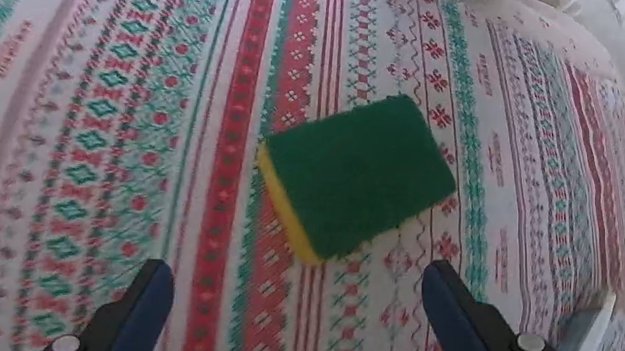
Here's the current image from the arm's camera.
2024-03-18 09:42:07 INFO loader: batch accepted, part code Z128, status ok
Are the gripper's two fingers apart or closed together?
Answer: Apart
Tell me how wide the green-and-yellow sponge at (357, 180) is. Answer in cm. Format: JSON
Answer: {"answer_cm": 5.7}
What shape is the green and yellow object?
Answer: It is a rectangular block.
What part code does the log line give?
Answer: Z128
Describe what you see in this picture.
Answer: A green and yellow sponge lies on a patterned cloth with red, green and white stripes, with two dark gripper tips at the bottom of the view.
